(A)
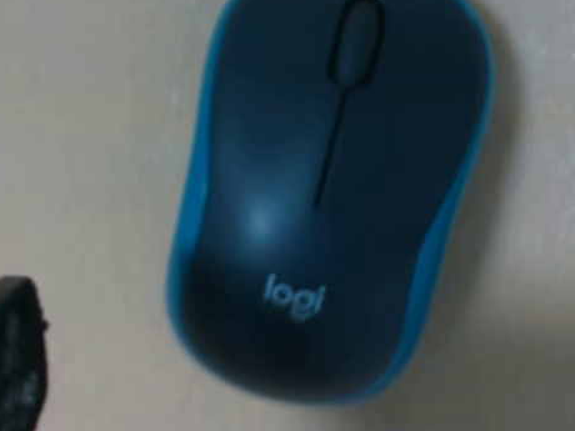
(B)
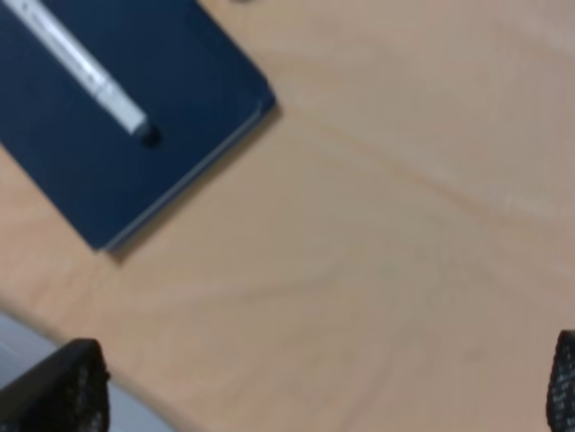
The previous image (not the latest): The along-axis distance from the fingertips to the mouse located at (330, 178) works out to 3.5 cm.
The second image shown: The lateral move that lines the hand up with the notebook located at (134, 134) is 11.1 cm left.
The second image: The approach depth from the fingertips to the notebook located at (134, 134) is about 26.7 cm.
